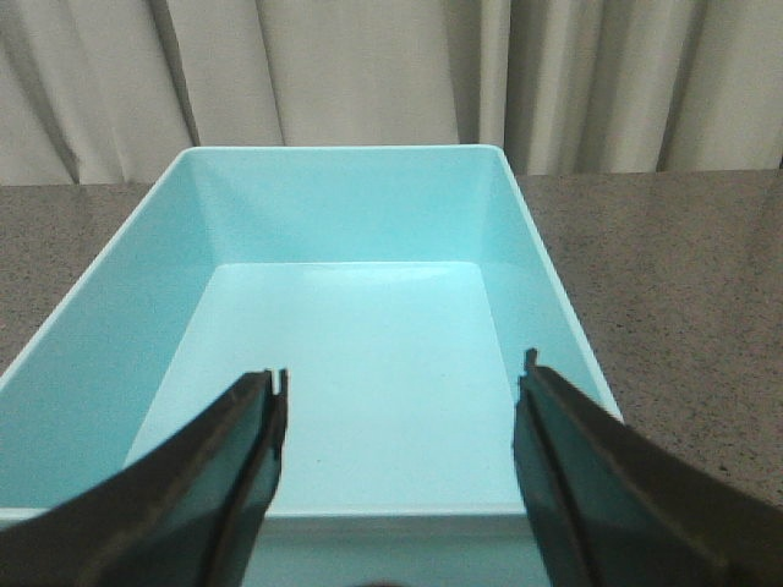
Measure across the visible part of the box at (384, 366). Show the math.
True span ≈ 23.9 cm
Endpoints: (11, 366), (597, 366)
Span in the image = 597 - 11 = 586 px
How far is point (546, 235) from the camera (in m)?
0.542
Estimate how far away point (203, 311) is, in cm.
44.5
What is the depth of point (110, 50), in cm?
55.9
